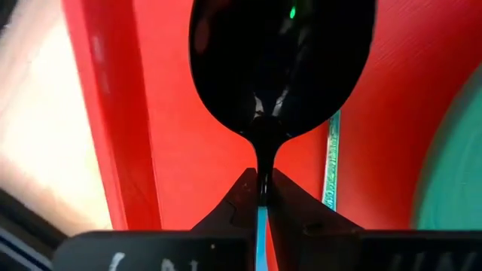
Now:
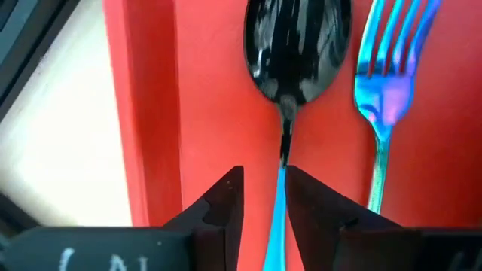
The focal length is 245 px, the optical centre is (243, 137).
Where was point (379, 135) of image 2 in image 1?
moved
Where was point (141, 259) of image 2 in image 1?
on the gripper
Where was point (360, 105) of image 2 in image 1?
moved
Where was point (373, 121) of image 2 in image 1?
moved
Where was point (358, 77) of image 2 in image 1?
moved
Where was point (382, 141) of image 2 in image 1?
moved
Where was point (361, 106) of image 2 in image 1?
moved
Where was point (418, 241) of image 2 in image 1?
on the gripper
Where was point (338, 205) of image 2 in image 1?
on the gripper
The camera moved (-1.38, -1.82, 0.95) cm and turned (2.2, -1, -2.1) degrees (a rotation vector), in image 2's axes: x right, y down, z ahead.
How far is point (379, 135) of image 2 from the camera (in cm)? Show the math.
Same point in image 1: it moved, so can't triangulate
Estimated depth ~ 11.0 cm
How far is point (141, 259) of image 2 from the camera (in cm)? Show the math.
Same point in image 1: it moves with the camera, so can't triangulate
Estimated depth ~ 3.6 cm
